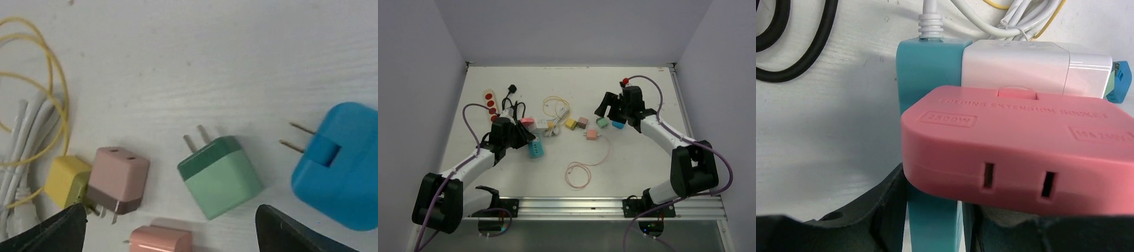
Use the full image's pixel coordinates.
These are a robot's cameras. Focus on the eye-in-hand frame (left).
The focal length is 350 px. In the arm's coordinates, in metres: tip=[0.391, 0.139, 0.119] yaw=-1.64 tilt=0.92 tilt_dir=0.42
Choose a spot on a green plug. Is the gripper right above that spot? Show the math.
Green plug: pixel (223, 175)
Spot straight below the gripper: (237, 190)
Error right in the image ~ -0.010 m
Error up in the image ~ 0.008 m
Image right, in the arm's axes = (cos(yaw), sin(yaw)) = (cos(-1.64), sin(-1.64)) = (-0.069, -0.998)
Image up, in the arm's axes = (-sin(yaw), cos(yaw)) = (0.998, -0.069)
Move = error right * image right + error up * image up = -0.010 * (-0.069, -0.998) + 0.008 * (0.998, -0.069) = (0.009, 0.009) m
Goal = tip + move = (0.391, 0.139) + (0.009, 0.009) = (0.400, 0.148) m
Length of the move = sqrt(0.009**2 + 0.009**2) = 0.013 m
Lined up (within 0.02 m)? 0.013 < 0.02, so yes
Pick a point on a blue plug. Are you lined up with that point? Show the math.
Blue plug: pixel (359, 165)
Spot straight below the gripper: (237, 190)
Error right in the image ~ 0.067 m
Error up in the image ~ 0.018 m
Image right, in the arm's axes = (cos(yaw), sin(yaw)) = (cos(-1.64), sin(-1.64)) = (-0.069, -0.998)
Image up, in the arm's axes = (-sin(yaw), cos(yaw)) = (0.998, -0.069)
Move = error right * image right + error up * image up = 0.067 * (-0.069, -0.998) + 0.018 * (0.998, -0.069) = (0.013, -0.068) m
Goal = tip + move = (0.391, 0.139) + (0.013, -0.068) = (0.404, 0.071) m
Length of the move = sqrt(0.013**2 + (-0.068)**2) = 0.069 m
Lined up (within 0.02 m)? 0.069 >= 0.02, so no
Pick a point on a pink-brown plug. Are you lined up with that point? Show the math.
Pink-brown plug: pixel (119, 180)
Spot straight below the gripper: (237, 190)
Error right in the image ~ -0.096 m
Error up in the image ~ -0.001 m
Image right, in the arm's axes = (cos(yaw), sin(yaw)) = (cos(-1.64), sin(-1.64)) = (-0.069, -0.998)
Image up, in the arm's axes = (-sin(yaw), cos(yaw)) = (0.998, -0.069)
Move = error right * image right + error up * image up = -0.096 * (-0.069, -0.998) + (-0.001) * (0.998, -0.069) = (0.006, 0.096) m
Goal = tip + move = (0.391, 0.139) + (0.006, 0.096) = (0.397, 0.235) m
Length of the move = sqrt(0.006**2 + 0.096**2) = 0.096 m
Lined up (within 0.02 m)? 0.096 >= 0.02, so no
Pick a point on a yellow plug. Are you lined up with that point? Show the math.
Yellow plug: pixel (67, 180)
Spot straight below the gripper: (237, 190)
Error right in the image ~ -0.152 m
Error up in the image ~ -0.004 m
Image right, in the arm's axes = (cos(yaw), sin(yaw)) = (cos(-1.64), sin(-1.64)) = (-0.069, -0.998)
Image up, in the arm's axes = (-sin(yaw), cos(yaw)) = (0.998, -0.069)
Move = error right * image right + error up * image up = -0.152 * (-0.069, -0.998) + (-0.004) * (0.998, -0.069) = (0.006, 0.152) m
Goal = tip + move = (0.391, 0.139) + (0.006, 0.152) = (0.397, 0.291) m
Length of the move = sqrt(0.006**2 + 0.152**2) = 0.152 m
Lined up (within 0.02 m)? 0.152 >= 0.02, so no
